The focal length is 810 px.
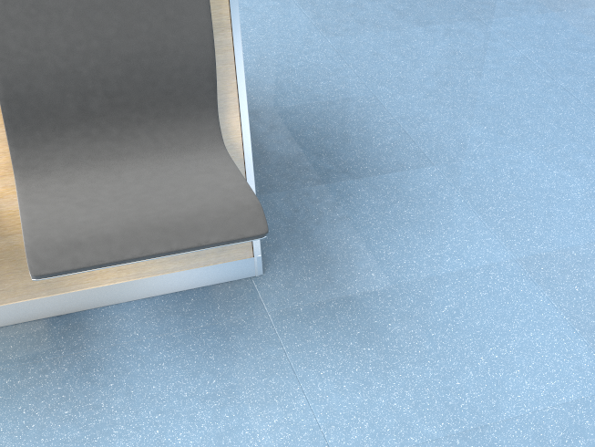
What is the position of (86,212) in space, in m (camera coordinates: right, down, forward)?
(-0.44, -0.02, 1.70)

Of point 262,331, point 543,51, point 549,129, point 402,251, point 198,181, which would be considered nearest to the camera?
point 198,181

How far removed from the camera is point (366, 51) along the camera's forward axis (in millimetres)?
3283

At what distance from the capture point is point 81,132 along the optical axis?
1879 millimetres

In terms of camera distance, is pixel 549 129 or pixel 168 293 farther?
pixel 549 129

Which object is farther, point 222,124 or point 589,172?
point 589,172

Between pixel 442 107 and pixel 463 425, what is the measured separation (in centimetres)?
145

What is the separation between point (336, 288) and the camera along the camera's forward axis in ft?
7.05

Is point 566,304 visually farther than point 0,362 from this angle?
Yes

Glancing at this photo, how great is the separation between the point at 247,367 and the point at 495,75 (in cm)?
180

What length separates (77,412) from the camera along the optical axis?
70.3 inches

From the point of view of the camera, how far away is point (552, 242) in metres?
2.35

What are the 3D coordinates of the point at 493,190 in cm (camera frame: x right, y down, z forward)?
(62, -10, 255)

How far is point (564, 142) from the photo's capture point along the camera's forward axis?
280 centimetres

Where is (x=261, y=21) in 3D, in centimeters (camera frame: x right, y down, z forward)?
(-16, -86, 346)

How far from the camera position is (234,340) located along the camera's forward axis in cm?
198

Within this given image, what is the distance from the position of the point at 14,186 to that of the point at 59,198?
0.70 feet

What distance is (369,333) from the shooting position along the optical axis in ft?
6.64

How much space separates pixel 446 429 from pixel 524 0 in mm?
2588

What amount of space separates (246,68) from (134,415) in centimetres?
168

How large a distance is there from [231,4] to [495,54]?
5.54 feet

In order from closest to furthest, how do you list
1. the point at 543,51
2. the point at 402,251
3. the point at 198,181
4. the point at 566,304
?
the point at 198,181, the point at 566,304, the point at 402,251, the point at 543,51

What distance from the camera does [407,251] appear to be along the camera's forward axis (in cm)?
229
